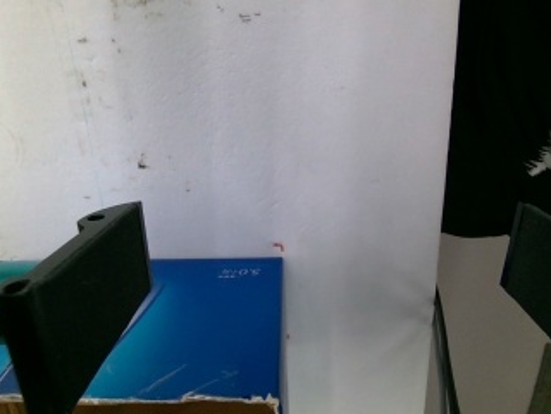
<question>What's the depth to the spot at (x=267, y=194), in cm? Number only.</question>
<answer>32.3</answer>
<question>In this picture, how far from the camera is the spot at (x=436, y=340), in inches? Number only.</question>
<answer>14.3</answer>
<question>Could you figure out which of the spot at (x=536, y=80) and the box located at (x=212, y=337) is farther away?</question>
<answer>spot at (x=536, y=80)</answer>
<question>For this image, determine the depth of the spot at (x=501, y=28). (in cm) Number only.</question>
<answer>32.4</answer>
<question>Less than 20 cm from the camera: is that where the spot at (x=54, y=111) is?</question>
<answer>no</answer>
